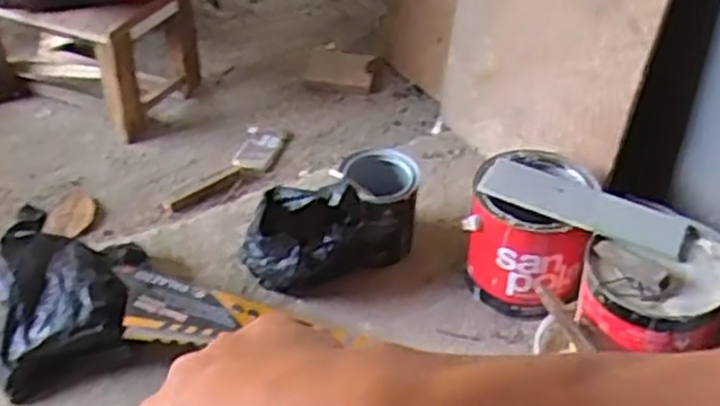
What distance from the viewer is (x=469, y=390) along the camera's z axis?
0.881 feet

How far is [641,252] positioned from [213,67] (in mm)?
916

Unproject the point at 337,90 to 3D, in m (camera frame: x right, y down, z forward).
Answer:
(-0.040, -0.200, 1.423)

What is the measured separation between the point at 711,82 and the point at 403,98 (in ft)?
1.727

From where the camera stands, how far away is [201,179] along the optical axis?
124.9 centimetres

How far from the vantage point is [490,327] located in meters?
1.012

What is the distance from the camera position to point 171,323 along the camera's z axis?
918 mm

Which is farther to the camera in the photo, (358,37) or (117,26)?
(358,37)

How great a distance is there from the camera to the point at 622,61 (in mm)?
976

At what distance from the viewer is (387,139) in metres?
1.354

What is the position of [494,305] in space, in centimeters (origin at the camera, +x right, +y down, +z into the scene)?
(16.9, 12.9, 101.5)

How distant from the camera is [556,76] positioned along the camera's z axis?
104.7 centimetres

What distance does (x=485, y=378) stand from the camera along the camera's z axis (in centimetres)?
27.5

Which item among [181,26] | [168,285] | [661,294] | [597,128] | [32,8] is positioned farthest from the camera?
[181,26]

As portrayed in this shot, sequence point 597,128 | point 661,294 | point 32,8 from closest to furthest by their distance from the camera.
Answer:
point 661,294 → point 597,128 → point 32,8

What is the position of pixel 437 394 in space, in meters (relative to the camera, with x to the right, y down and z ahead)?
(0.026, 0.064, 0.268)

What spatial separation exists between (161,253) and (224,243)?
0.086 m

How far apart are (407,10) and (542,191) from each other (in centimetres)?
58.9

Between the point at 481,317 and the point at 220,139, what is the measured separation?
550mm

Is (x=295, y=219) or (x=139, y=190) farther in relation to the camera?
(x=139, y=190)

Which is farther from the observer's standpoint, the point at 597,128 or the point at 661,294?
the point at 597,128

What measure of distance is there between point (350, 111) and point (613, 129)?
1.644 feet

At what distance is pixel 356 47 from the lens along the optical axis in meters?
1.533
